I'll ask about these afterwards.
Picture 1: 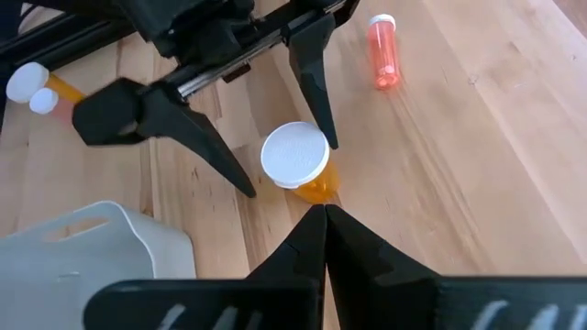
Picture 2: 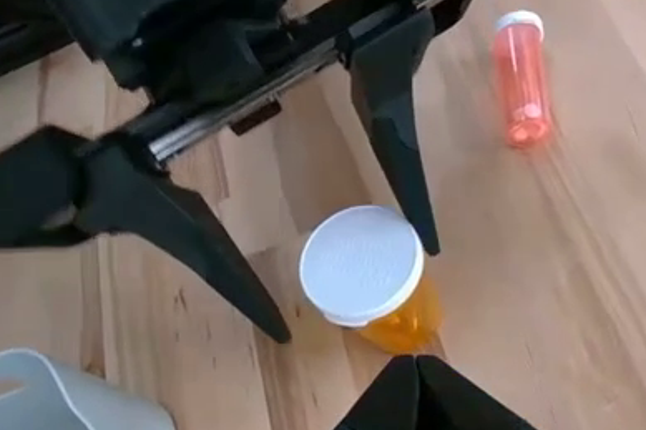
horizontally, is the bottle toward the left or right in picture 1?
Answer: right
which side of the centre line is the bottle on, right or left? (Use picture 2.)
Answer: right
